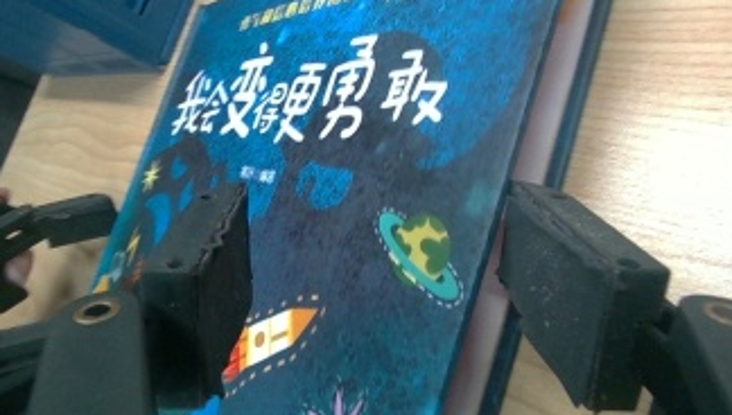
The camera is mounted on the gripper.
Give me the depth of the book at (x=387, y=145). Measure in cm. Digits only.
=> 13.9
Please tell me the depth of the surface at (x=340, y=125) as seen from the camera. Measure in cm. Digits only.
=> 16.3
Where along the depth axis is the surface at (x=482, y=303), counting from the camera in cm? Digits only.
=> 10.2
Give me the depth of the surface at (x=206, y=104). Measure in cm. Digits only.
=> 22.4
